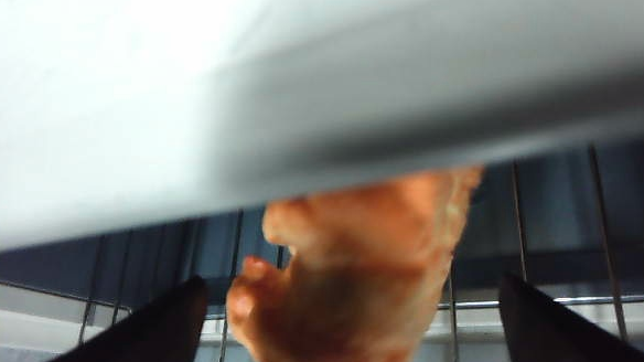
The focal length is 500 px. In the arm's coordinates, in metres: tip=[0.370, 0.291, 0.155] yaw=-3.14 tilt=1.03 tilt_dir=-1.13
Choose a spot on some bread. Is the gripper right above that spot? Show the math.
Bread: at (353, 284)
Going straight down, the gripper lands at: (355, 291)
Gap right in the image: about -0.003 m
Gap up in the image: about 0.004 m
Image right, in the arm's axes = (cos(yaw), sin(yaw)) = (cos(-3.14), sin(-3.14)) = (-1.000, -0.002)
Image up, in the arm's axes = (-sin(yaw), cos(yaw)) = (0.002, -1.000)
Move = gap right * image right + gap up * image up = -0.003 * (-1.000, -0.002) + 0.004 * (0.002, -1.000) = (0.003, -0.004) m
New position = tip + move = (0.370, 0.291) + (0.003, -0.004) = (0.373, 0.287) m
Length of the move = sqrt(0.003^2 + (-0.004)^2) = 0.005 m
Lined up (within 0.02 m)? 0.005 < 0.02, so yes
